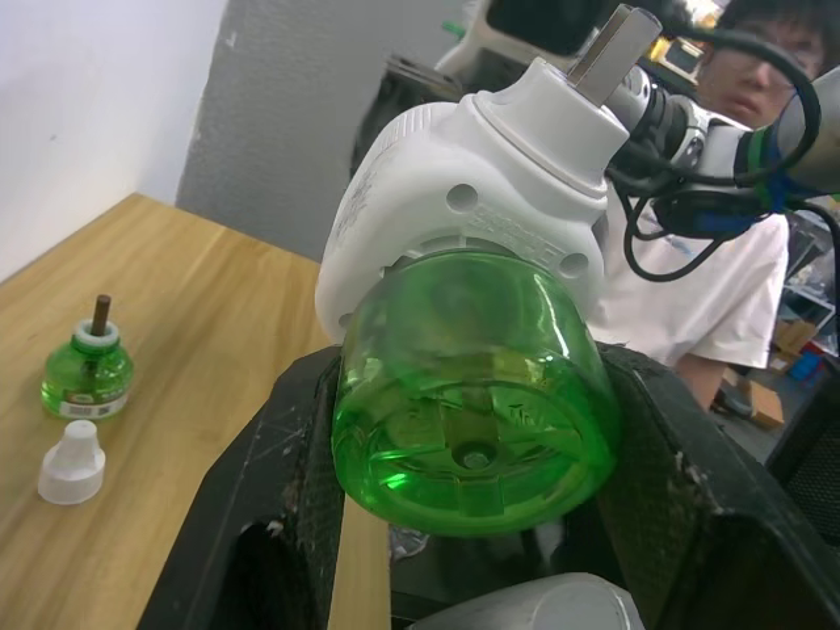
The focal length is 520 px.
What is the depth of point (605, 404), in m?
0.07
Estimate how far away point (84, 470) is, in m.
0.25
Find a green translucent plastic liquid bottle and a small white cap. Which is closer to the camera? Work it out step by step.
Green translucent plastic liquid bottle: at (473, 395), depth ~ 7.0 cm
Small white cap: at (70, 462), depth ~ 24.4 cm
Depths: 7.0 < 24.4
Answer: green translucent plastic liquid bottle
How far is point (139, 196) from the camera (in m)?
0.55
